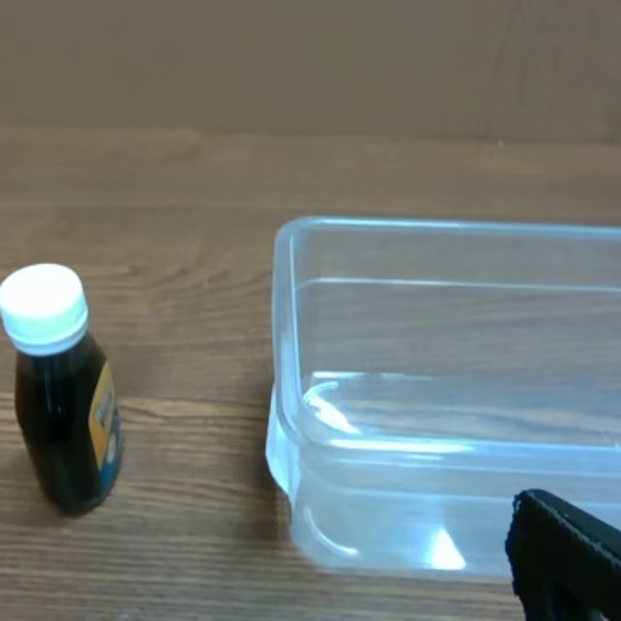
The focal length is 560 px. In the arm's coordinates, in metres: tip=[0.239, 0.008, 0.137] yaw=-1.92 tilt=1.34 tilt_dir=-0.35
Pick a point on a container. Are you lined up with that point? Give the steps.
Container: pixel (516, 356)
Going straight down, the gripper lands: below the image
Error right in the image ≈ 0.157 m
Error up in the image ≈ 0.172 m
Image right, in the arm's axes = (cos(yaw), sin(yaw)) = (cos(-1.92), sin(-1.92)) = (-0.342, -0.940)
Image up, in the arm's axes = (-sin(yaw), cos(yaw)) = (0.940, -0.342)
Move = error right × image right + error up × image up = 0.157 × (-0.342, -0.940) + 0.172 × (0.940, -0.342) = (0.108, -0.206) m
Target = tip + move = (0.239, 0.008) + (0.108, -0.206) = (0.347, -0.198) m
Length of the move = √(0.108² + (-0.206)²) = 0.233 m
Lined up (within 0.02 m)? 0.233 ≥ 0.02, so no
